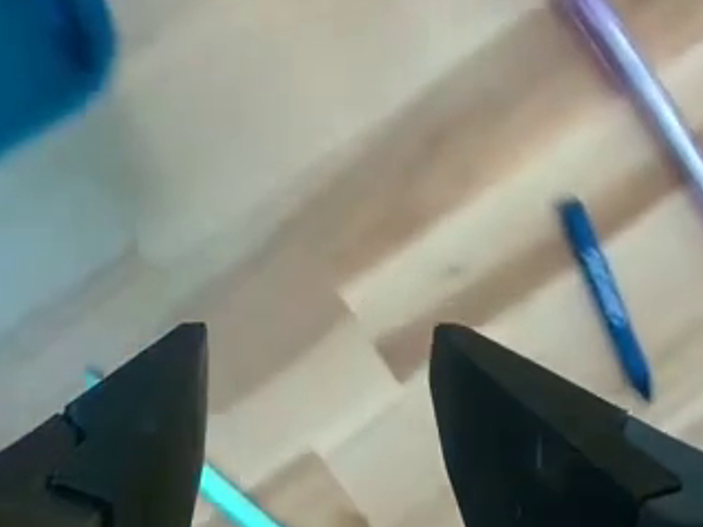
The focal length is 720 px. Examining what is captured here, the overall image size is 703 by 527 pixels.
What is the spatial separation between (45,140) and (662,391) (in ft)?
0.83

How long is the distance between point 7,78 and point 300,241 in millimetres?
112

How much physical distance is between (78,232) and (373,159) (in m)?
0.10

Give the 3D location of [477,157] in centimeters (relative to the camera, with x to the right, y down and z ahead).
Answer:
(4.4, -3.8, 26.2)

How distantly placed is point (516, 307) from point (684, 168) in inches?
3.23

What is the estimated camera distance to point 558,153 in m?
0.27

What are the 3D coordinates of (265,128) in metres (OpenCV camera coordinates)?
(-0.030, -0.046, 0.241)

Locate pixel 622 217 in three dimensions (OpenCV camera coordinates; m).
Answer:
(0.101, -0.018, 0.282)

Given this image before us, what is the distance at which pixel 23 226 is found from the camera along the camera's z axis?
0.23 meters

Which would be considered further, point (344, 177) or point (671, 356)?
point (671, 356)

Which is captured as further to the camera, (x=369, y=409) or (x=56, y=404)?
(x=369, y=409)

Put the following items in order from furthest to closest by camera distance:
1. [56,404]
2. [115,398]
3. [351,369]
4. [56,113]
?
[351,369], [56,404], [56,113], [115,398]

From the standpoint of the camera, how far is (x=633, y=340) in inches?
11.46

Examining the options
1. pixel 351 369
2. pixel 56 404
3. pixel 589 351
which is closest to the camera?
pixel 56 404

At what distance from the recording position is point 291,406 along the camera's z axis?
26.5cm

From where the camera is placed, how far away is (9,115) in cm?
21.8

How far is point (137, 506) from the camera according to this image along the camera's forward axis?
0.07 m

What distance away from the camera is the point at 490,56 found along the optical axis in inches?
10.07

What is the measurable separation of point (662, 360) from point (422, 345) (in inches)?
3.96

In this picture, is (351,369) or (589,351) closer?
(351,369)

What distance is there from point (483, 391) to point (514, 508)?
0.54 inches

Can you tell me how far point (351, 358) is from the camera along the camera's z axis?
26.7cm

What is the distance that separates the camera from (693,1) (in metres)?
0.27
